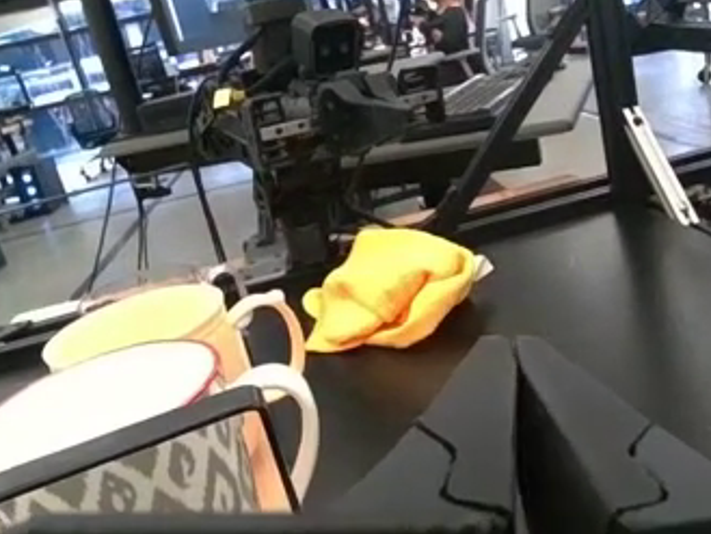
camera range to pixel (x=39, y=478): 0.148 m
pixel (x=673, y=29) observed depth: 0.832 m
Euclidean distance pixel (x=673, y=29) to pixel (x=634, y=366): 0.581 m
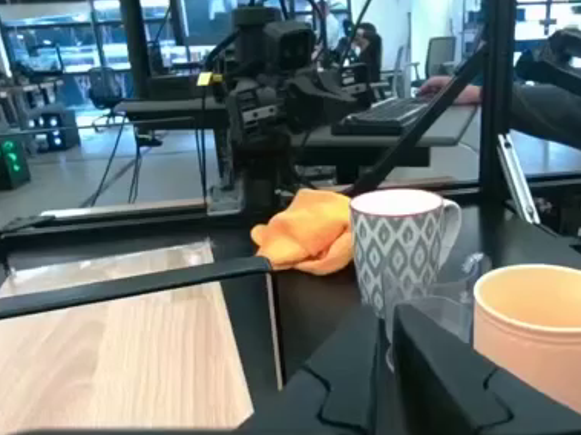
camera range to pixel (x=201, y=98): 1.160 m
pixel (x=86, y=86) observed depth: 5.136 m
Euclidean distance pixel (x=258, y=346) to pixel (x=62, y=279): 0.214 m
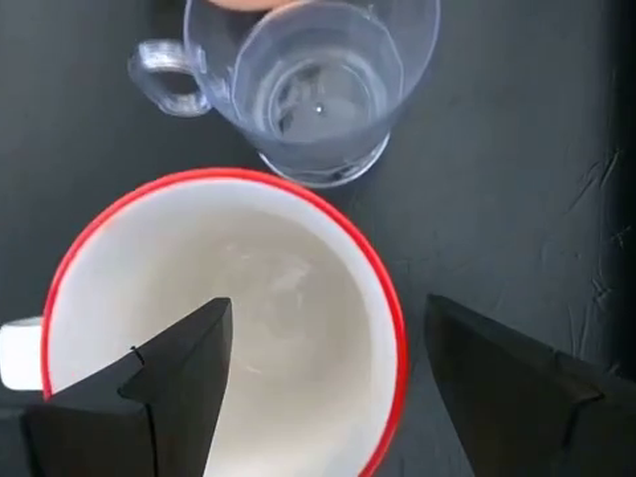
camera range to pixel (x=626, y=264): 0.192 m
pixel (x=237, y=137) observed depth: 0.203 m
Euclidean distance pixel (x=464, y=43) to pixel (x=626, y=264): 0.120 m
